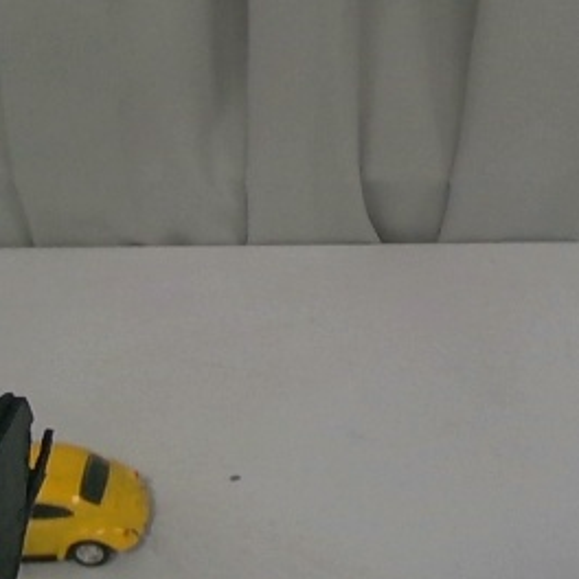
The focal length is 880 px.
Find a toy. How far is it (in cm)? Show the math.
Location: (91, 512)
Edges: (76, 563), (106, 459)
Apparent span = sqrt((106 - 76)^2 + (563 - 459)^2) = 108 px
Actual span: about 4.6 cm
Distance from the camera = focal length * actual span / apparent span = 880 * 4.6 / 108 = 37.5 cm
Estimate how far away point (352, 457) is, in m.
0.440
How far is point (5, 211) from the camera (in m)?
0.562
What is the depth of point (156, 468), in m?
0.435
